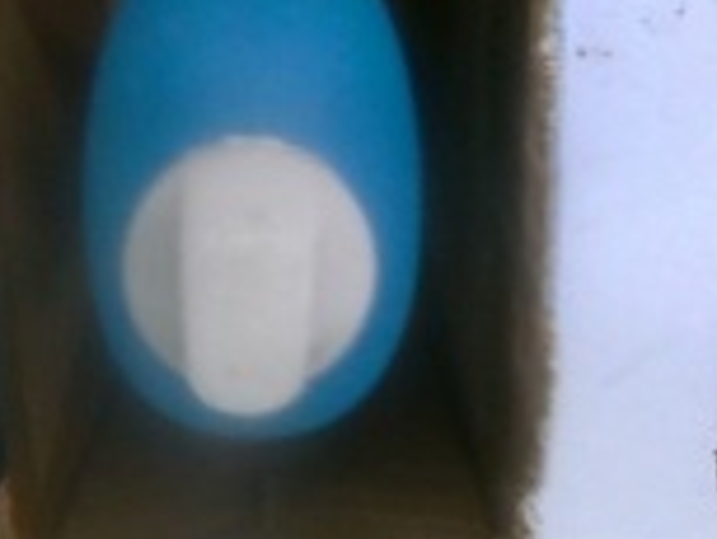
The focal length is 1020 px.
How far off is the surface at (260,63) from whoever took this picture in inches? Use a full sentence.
From the lens, the surface at (260,63) is about 6.0 inches away.
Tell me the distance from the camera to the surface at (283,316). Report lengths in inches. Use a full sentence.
In camera coordinates, the surface at (283,316) has a depth of 5.6 inches.
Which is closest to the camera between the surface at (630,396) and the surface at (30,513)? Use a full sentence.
Of the surface at (630,396) and the surface at (30,513), the camera is closer to the surface at (30,513).
